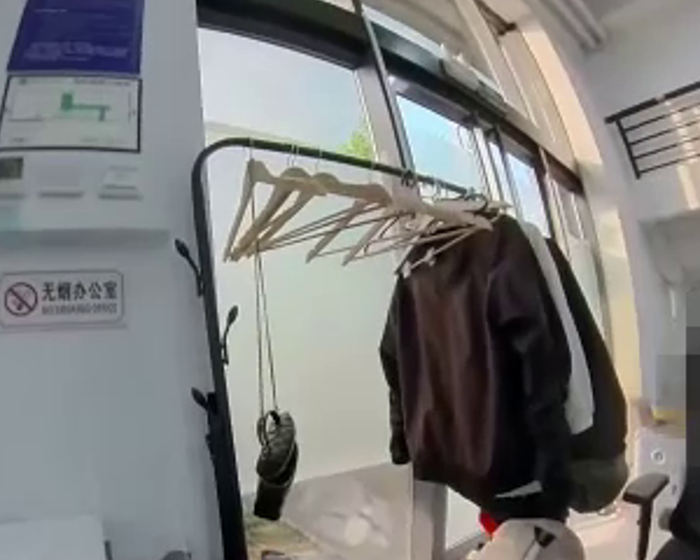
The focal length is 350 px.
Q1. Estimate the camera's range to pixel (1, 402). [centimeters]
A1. 38.8 centimeters.

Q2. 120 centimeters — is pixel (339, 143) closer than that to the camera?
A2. No.

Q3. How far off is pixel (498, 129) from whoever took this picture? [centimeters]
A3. 240.1 centimeters.

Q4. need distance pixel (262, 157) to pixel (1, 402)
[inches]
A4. 29.7 inches.

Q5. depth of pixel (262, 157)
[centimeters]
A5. 80.8 centimeters.

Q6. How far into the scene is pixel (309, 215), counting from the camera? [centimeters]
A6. 92.3 centimeters.

